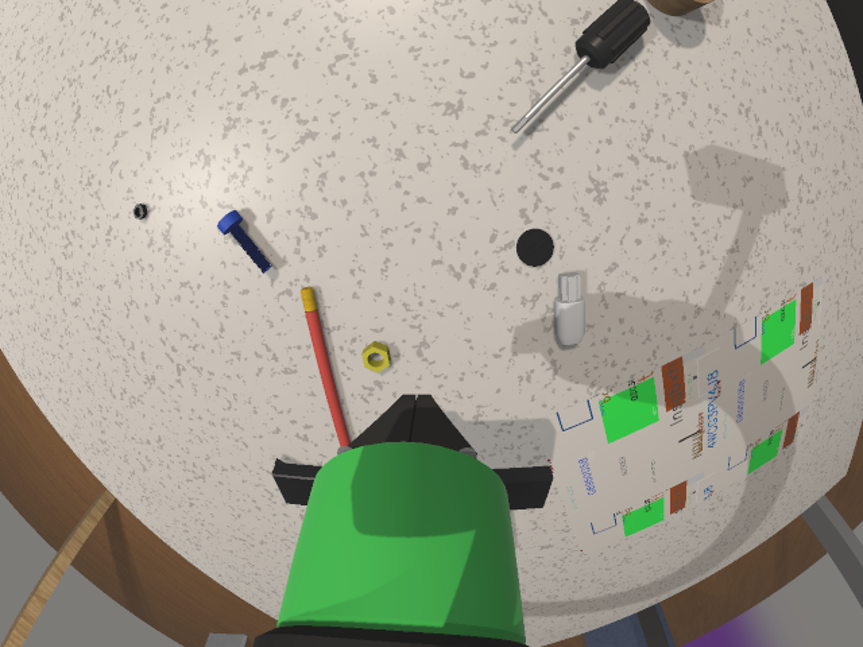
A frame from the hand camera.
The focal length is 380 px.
To line the tool tip up with the bolt at x=243, y=239, do you move up or down in the image?
Answer: Direction: up.
What distance lies between the nut at x=375, y=363 and the tips of the gripper?
Answer: About 9.0 centimetres from the nut at x=375, y=363.
Given the gripper's current pointing direction, how far ahead of the fingertips is the pen at x=324, y=364?
Answer: 7.2 centimetres along the approach axis.
Find the left/right offset of the pen at x=324, y=364 relative to the tips of the gripper.
Answer: It comes to 6.3 centimetres left.
Where does the bolt at x=243, y=239 sit laterally compared with the fingertips?
Answer: Looks like 10.5 centimetres left.
Can you tell me the distance from the gripper's fingers to the coin at x=534, y=247?
Answer: Estimated at 11.3 centimetres.
Based on this wrist cam shot, is the screwdriver at x=600, y=46 left of where the TCP is now? (yes/no)
Answer: no
